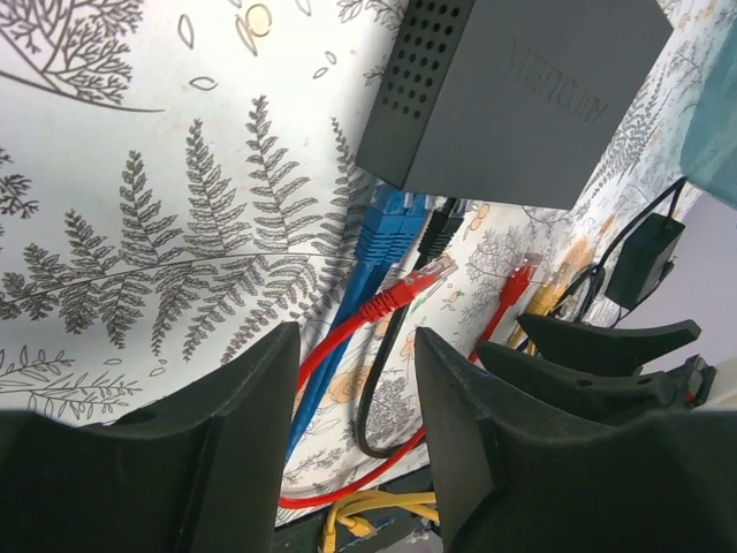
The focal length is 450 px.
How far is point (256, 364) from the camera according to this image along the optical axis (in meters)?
0.104

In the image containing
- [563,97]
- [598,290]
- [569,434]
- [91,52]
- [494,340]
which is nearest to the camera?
[569,434]

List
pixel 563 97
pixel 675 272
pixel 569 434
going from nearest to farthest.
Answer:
1. pixel 569 434
2. pixel 563 97
3. pixel 675 272

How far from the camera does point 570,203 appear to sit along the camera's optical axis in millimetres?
251

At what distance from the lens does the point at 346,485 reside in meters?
0.324

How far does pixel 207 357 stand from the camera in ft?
0.542

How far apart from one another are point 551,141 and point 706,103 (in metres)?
0.300

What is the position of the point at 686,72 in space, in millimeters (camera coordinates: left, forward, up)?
(-250, 341, 159)

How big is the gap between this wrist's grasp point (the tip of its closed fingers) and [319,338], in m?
0.058

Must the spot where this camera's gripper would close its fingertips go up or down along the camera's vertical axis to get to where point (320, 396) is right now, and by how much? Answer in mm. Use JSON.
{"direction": "down", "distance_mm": 36}

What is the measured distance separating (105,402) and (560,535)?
0.466 ft

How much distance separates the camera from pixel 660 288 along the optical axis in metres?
0.695

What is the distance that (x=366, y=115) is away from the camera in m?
0.154

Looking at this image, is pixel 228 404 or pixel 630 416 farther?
pixel 630 416

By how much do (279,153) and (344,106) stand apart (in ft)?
0.090

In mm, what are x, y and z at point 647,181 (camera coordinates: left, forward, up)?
(-275, 425, 95)

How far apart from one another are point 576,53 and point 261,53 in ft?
0.413

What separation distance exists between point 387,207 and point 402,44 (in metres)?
0.053

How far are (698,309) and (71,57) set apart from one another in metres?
0.807

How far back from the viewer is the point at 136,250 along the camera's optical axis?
0.125 meters

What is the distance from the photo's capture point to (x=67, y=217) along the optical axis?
4.27 inches

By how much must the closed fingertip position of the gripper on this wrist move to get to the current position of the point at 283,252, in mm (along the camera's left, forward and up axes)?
(26, 13, 28)

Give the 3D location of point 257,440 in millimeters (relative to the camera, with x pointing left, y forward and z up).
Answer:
(21, 92, -33)

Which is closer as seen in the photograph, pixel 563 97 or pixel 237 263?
pixel 237 263

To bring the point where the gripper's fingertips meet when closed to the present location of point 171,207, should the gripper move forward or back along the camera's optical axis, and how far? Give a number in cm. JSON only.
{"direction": "back", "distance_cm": 2.4}

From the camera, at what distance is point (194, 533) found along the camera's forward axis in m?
0.064

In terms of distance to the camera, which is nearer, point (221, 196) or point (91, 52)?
point (91, 52)
